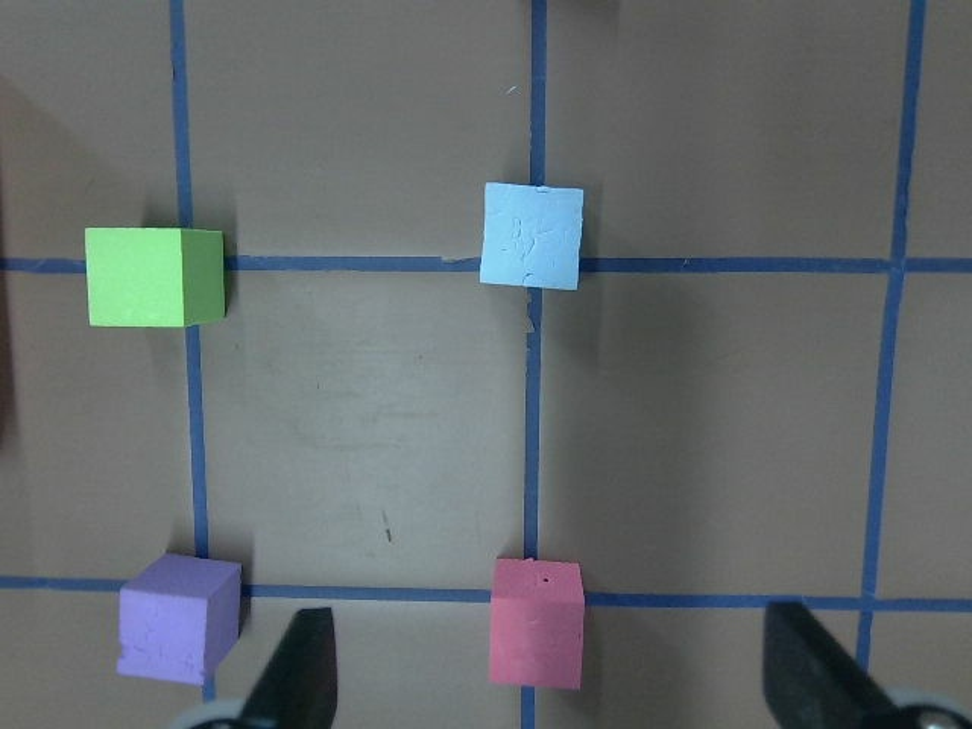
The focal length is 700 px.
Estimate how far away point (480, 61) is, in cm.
46.1
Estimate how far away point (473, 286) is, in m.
0.481
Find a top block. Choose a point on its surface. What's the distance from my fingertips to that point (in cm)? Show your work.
Where the fingertips would meet: pixel (544, 619), depth ≈ 16.0 cm
Top block: pixel (154, 277), depth ≈ 43.0 cm
Ahead = object depth − fingertip depth = 43.0 − 16.0 = 27.0 cm
Right of the fingertips ≈ -21.7 cm
Down from the fingertips ≈ -11.3 cm
Straight-line distance = √(ahead² + right² + down²) = √(27.0² + (-21.7)² + (-11.3)²) = 36.4 cm
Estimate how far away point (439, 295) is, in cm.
48.2
